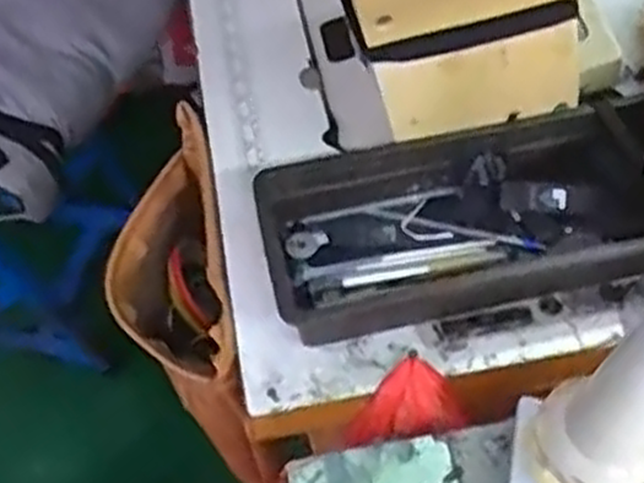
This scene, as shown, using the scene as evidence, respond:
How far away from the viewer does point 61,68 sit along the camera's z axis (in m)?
1.112

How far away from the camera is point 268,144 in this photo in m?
0.682

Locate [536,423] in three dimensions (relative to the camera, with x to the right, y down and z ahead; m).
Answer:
(0.116, 0.099, 0.471)

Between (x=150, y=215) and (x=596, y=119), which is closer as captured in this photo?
(x=596, y=119)

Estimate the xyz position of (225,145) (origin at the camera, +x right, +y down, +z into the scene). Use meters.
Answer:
(-0.074, -0.074, 0.676)

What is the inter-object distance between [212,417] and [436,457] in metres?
0.203

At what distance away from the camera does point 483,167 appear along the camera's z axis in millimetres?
611

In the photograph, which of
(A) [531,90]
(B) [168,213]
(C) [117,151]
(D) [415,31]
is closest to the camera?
(D) [415,31]

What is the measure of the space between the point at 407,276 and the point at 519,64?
15.5 cm

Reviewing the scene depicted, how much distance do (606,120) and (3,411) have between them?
3.771ft

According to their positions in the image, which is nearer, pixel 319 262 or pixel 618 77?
pixel 319 262

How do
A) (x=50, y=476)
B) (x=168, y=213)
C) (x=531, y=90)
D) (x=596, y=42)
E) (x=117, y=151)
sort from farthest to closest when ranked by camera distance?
(x=117, y=151)
(x=50, y=476)
(x=168, y=213)
(x=596, y=42)
(x=531, y=90)

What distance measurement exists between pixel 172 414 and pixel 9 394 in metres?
0.286

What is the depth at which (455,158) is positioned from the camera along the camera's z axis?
2.004ft

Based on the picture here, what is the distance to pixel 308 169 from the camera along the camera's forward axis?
598 millimetres

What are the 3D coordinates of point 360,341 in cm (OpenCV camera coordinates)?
(2.5, 6.5, 56.6)

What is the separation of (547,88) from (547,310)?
148 millimetres

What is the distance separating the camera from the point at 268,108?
705mm

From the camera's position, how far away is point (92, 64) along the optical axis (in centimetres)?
111.4

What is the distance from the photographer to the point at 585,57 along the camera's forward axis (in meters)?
0.662

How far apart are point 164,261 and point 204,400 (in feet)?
0.523

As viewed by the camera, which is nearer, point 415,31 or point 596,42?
point 415,31

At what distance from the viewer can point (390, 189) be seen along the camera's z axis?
62.1 cm
